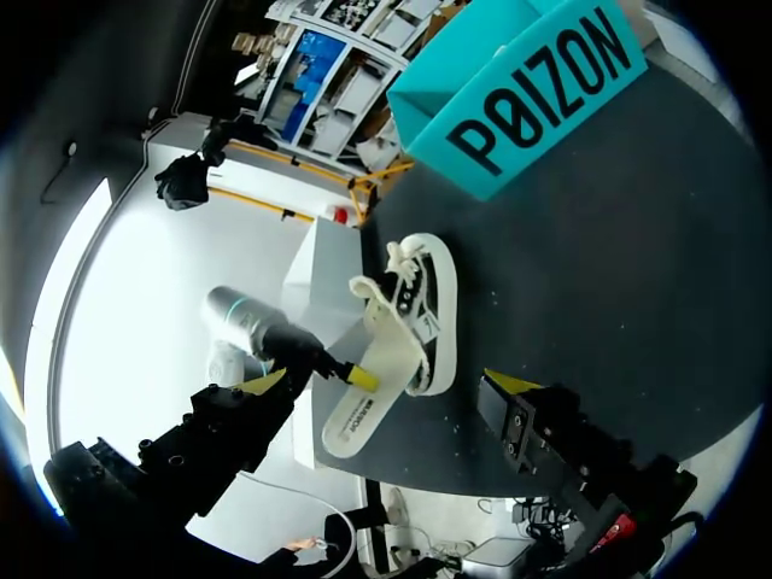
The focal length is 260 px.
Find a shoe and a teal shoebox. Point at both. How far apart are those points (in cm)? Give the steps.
Shoe: at (416, 290), depth ≈ 35.5 cm
Teal shoebox: at (528, 99), depth ≈ 20.4 cm
Gap across the image ≈ 25.7 cm
Depth gap = 35.5 − 20.4 = 15.1 cm
Total distance = √(gap across the image² + depth gap²) = √(25.7² + 15.1²) = 29.8 cm
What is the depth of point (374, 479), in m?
0.42
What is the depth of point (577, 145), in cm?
22.4
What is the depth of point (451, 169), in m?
0.31
